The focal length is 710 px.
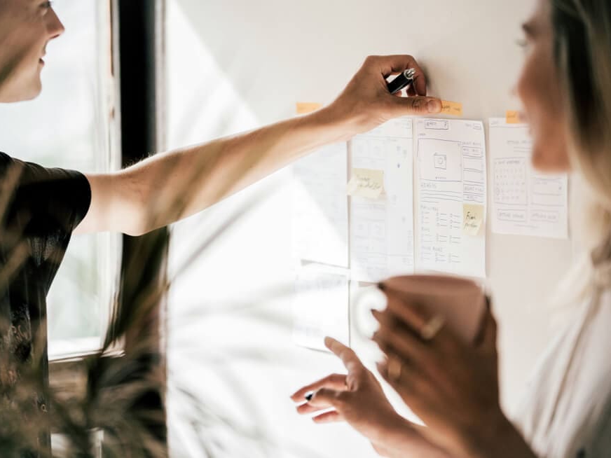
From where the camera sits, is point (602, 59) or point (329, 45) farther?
point (329, 45)

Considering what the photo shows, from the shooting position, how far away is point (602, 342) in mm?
1037

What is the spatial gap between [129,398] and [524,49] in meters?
0.93

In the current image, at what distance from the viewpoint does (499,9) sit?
1.47m

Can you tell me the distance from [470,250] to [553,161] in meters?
0.51

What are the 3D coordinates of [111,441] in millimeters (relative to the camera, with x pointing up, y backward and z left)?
(-202, -672, 184)

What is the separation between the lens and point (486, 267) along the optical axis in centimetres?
160

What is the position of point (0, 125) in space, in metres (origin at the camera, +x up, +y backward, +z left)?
(0.39, -2.68, 1.15)

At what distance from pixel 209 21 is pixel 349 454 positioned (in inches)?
60.6

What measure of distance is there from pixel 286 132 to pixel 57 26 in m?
0.58

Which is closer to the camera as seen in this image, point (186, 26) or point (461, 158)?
point (461, 158)

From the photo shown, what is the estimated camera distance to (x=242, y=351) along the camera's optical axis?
722mm

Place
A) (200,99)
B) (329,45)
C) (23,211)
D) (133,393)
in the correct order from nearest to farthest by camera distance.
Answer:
(133,393) → (23,211) → (329,45) → (200,99)

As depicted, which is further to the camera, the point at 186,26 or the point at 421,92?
the point at 186,26

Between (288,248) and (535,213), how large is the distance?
3.15 ft

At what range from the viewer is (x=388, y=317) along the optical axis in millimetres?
1183

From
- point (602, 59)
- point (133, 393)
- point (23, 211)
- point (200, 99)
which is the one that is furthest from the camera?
point (200, 99)

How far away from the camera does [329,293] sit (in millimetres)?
2099

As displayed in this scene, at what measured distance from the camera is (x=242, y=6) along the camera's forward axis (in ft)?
7.67

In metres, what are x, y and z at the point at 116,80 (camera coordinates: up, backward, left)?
(0.61, -2.90, 0.77)

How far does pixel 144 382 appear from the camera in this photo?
0.69m

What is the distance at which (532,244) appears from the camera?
1489 millimetres

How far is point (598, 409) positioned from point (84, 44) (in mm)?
2449
